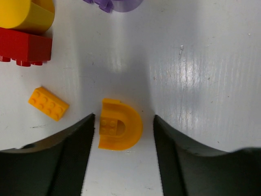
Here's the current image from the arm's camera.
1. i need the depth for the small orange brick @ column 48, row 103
Roughly 14.3 centimetres
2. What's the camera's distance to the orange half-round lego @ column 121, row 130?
Roughly 15.1 centimetres
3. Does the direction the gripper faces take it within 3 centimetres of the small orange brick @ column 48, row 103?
No
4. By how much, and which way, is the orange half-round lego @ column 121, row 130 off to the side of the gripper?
Left 0.2 centimetres
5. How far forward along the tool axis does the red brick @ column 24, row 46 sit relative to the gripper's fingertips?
Roughly 1.5 centimetres
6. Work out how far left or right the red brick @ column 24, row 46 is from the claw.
Left 6.7 centimetres
